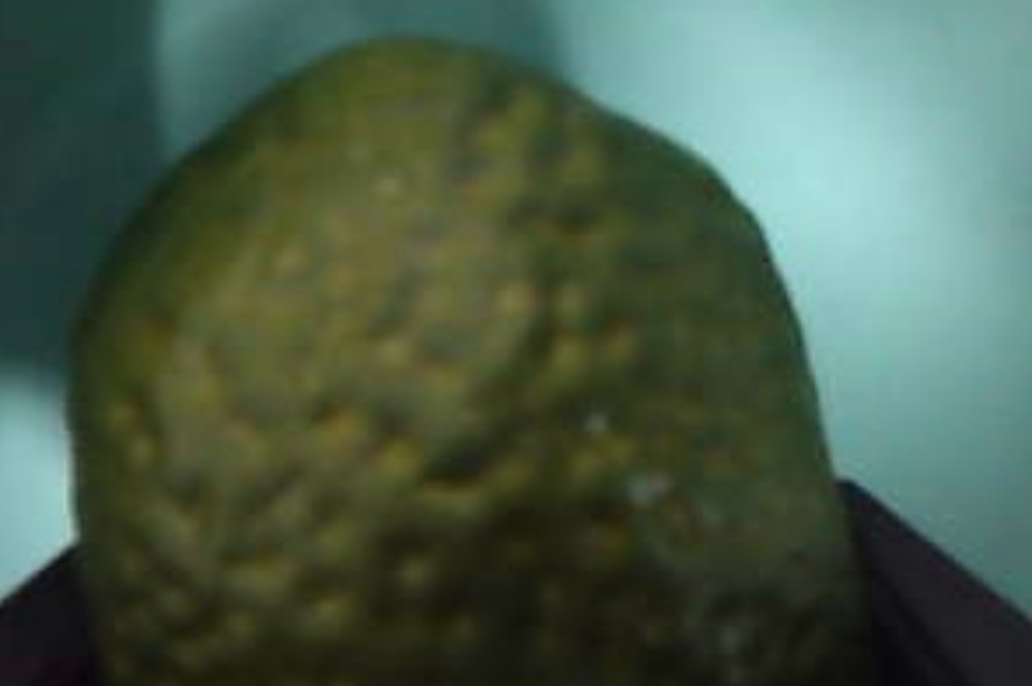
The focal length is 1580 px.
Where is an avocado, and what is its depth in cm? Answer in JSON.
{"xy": [474, 572], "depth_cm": 8.2}
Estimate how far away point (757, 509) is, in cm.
9.0
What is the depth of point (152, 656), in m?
0.086
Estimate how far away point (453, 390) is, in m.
0.083
